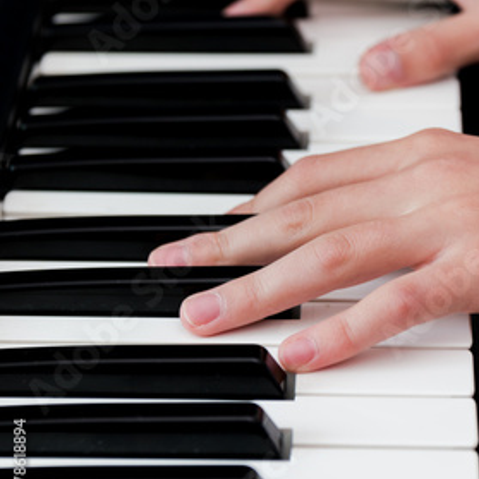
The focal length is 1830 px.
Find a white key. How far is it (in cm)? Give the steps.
Location: (344, 474)
Endpoints: (0, 460), (478, 478)
Span in the image = sqrt((478 - 0)^2 + (478 - 460)^2) = 478 px
Actual span ≈ 12.1 cm
Distance = focal length * actual span / span in the image = 1830 * 12.1 / 478 = 46.3 cm
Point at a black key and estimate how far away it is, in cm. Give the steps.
Location: (160, 133)
Endpoints: (16, 133), (304, 133)
Span in the image = 304 - 16 = 288 px
Actual span ≈ 9.1 cm
Distance = focal length * actual span / span in the image = 1830 * 9.1 / 288 = 57.8 cm
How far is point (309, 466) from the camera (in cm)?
46.6
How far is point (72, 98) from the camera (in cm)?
59.0
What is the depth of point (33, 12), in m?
0.62
